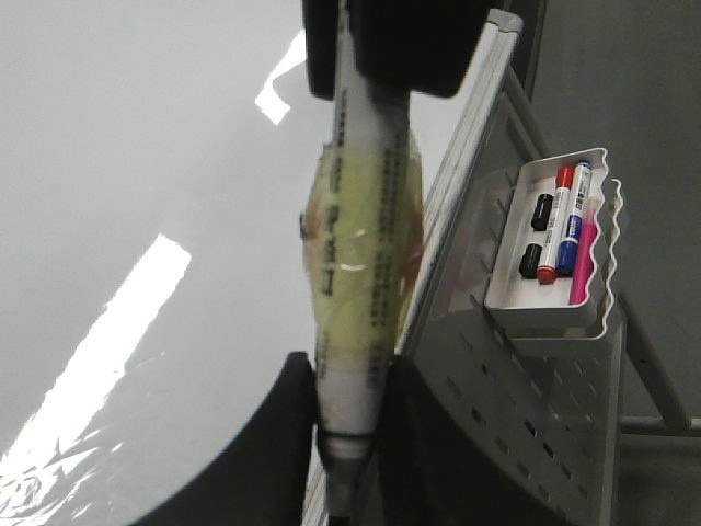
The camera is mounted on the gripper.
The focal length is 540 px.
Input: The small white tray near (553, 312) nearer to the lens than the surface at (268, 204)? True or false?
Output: false
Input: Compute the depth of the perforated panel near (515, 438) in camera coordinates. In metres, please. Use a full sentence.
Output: Looking through the camera, the perforated panel near (515, 438) is about 0.461 metres away.
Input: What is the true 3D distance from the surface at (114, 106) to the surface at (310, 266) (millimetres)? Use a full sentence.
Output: Measured in 3D, the distance from the surface at (114, 106) to the surface at (310, 266) is 293 millimetres.
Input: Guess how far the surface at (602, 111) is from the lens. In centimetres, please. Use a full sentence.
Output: The surface at (602, 111) is at a depth of 156.7 centimetres.
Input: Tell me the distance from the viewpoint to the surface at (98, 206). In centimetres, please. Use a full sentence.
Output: Looking through the camera, the surface at (98, 206) is about 29.4 centimetres away.
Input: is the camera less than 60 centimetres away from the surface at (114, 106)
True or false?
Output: true
